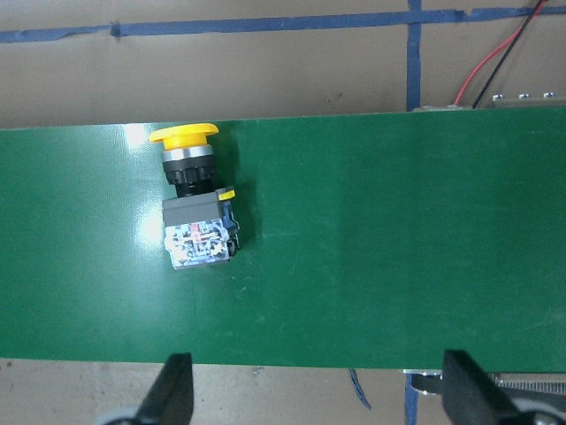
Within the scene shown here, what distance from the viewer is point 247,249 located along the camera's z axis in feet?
0.837

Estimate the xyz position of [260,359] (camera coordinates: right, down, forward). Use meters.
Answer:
(-0.015, 0.090, 0.252)

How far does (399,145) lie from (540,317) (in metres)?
0.128

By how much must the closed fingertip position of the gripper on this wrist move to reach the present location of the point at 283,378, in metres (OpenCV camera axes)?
(-0.013, 0.073, 0.164)

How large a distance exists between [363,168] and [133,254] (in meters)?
0.154

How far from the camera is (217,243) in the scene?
0.232 meters

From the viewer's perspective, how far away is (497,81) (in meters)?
0.306

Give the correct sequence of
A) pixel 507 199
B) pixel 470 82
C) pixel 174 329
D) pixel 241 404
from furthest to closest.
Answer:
pixel 241 404 > pixel 470 82 > pixel 174 329 > pixel 507 199

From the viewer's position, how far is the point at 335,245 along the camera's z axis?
0.819ft

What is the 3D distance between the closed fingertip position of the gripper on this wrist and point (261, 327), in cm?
9.8

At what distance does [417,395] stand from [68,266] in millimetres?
268

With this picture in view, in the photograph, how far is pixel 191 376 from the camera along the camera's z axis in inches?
5.75

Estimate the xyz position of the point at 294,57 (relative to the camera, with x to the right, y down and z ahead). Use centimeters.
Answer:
(0.8, -12.1, 32.1)

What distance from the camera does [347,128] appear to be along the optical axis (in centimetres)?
24.6

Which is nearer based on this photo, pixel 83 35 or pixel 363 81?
pixel 363 81

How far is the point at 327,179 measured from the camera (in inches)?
9.80

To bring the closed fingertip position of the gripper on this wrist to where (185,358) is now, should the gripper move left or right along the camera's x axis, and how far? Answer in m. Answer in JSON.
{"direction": "left", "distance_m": 0.046}

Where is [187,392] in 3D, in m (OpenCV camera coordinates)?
(-0.033, 0.061, 0.139)

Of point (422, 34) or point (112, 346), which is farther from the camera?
point (422, 34)

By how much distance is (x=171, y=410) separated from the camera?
12.0 centimetres

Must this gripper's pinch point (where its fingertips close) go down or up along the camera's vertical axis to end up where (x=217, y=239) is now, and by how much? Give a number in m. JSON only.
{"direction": "up", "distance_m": 0.042}

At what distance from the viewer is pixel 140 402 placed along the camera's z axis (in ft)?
1.102

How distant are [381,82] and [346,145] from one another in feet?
0.319

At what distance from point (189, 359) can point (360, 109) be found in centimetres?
23.6

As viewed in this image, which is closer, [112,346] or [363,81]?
[112,346]

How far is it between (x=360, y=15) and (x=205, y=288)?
0.765ft

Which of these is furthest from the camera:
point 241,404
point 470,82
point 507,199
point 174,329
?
point 241,404
